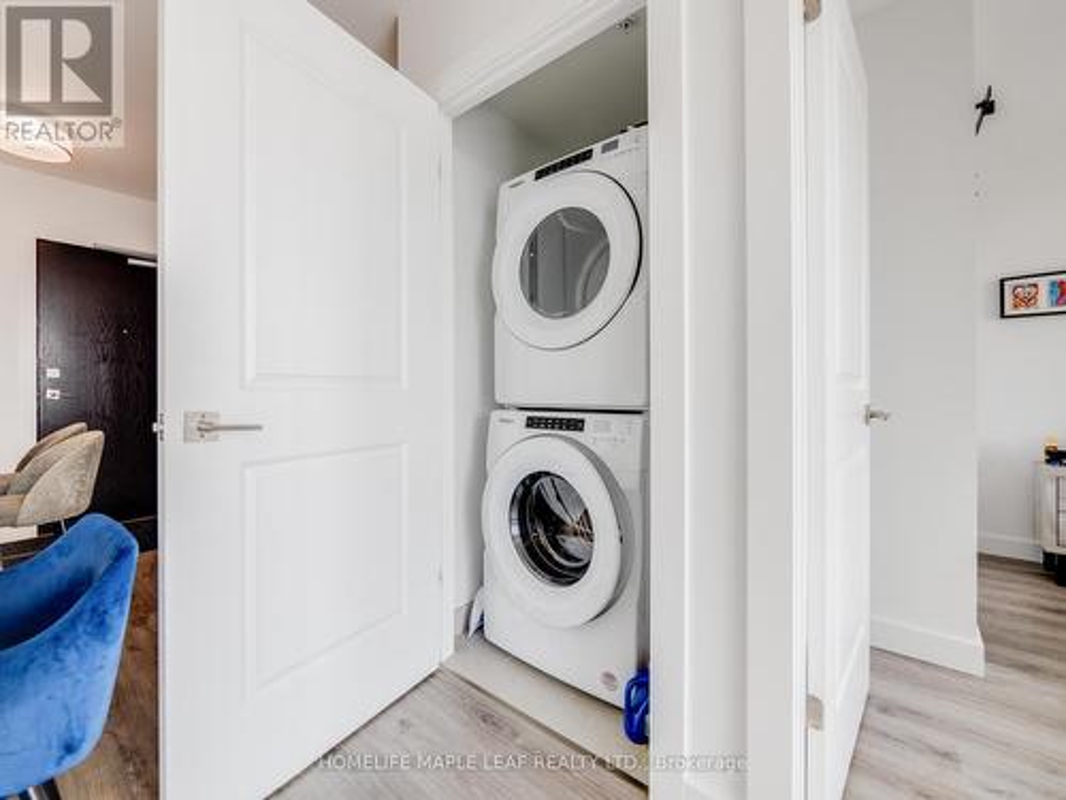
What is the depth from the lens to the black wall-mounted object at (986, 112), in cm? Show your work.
Edge pixels: (990, 85), (976, 135)
Real size across the view ≈ 24.7 cm
Size in pixels = √((990 − 976)² + (135 − 85)²) = 52 px
Focal length ≈ 490 px
Depth = focal length × real size / size in pixels = 490 × 24.7 / 52 = 232.8 cm
